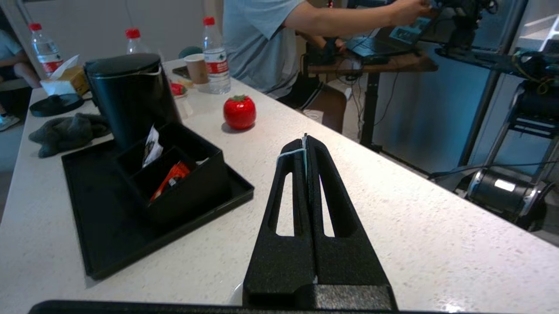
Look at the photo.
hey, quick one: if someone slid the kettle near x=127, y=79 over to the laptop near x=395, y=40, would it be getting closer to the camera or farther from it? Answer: Farther.
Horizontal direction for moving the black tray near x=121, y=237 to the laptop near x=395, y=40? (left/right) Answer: Right.
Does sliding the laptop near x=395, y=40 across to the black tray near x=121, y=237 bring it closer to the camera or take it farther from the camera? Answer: Closer.
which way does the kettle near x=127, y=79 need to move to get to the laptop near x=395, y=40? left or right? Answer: Right.
